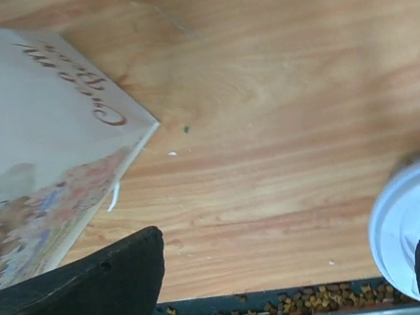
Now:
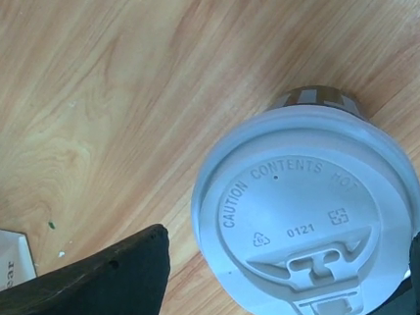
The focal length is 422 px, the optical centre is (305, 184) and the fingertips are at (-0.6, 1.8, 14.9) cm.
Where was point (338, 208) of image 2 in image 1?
out of view
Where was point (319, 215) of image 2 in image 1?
out of view
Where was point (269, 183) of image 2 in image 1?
out of view
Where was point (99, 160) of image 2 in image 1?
[268, 110]
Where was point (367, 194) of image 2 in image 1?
out of view
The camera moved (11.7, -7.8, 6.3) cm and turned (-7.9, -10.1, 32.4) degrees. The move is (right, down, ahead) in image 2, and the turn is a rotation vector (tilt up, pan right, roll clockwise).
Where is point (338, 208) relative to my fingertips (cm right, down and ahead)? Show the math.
Same point in image 1: out of view, so can't triangulate
Depth ~ 14.6 cm
Right of the camera = (x - centre x) * depth / focal length = (338 - 305) * 14.6 / 422 = 1.1 cm
Down from the camera = (y - centre y) * depth / focal length = (208 - 184) * 14.6 / 422 = 0.8 cm
Offset = (right, down, depth) - fingertips = (1.1, 0.8, 14.6) - (-0.6, 1.8, 14.9) = (1.7, -1.0, -0.3) cm
Would the fingertips close on that exact spot? maybe
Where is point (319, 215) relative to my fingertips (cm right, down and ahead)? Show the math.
Same point in image 1: out of view, so can't triangulate
Depth ~ 14.8 cm
Right of the camera = (x - centre x) * depth / focal length = (319 - 305) * 14.8 / 422 = 0.5 cm
Down from the camera = (y - centre y) * depth / focal length = (215 - 184) * 14.8 / 422 = 1.1 cm
Offset = (right, down, depth) - fingertips = (0.5, 1.1, 14.8) - (-0.6, 1.8, 14.9) = (1.1, -0.7, -0.1) cm
Would the fingertips close on that exact spot? yes
